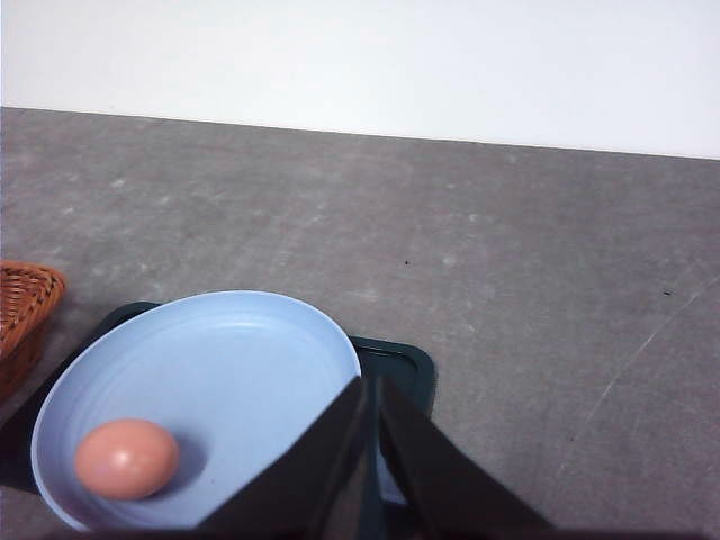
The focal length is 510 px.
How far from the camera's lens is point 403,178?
62.4 cm

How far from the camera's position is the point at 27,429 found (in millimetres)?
337

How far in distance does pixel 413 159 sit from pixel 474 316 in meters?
0.30

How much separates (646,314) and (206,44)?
640 mm

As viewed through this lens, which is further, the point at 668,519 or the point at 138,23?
the point at 138,23

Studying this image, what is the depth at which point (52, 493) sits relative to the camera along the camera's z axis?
272 millimetres

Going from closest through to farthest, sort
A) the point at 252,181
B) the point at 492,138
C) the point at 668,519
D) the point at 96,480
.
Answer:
the point at 96,480, the point at 668,519, the point at 252,181, the point at 492,138

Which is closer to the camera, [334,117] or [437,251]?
[437,251]

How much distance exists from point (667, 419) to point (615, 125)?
1.413 feet

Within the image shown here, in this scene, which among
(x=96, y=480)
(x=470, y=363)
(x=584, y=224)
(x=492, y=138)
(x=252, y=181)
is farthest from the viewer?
(x=492, y=138)

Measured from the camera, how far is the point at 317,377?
1.183 ft

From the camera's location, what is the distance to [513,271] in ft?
1.55

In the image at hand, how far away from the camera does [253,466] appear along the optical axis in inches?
12.25

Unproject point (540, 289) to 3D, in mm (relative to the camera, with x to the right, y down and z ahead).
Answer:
(152, 19, 453)

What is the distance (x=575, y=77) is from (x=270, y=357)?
20.03 inches

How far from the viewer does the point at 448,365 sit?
38.3cm

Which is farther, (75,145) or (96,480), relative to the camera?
(75,145)

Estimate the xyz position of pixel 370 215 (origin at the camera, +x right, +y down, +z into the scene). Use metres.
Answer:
(0.001, -0.058, 0.556)

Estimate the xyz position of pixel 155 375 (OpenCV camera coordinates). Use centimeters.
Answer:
(-15.3, 7.6, 36.7)

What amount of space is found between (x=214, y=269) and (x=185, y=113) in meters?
0.40

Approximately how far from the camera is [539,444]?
329 mm

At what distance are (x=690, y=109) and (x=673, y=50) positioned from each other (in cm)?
7.8

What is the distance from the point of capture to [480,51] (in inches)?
24.97
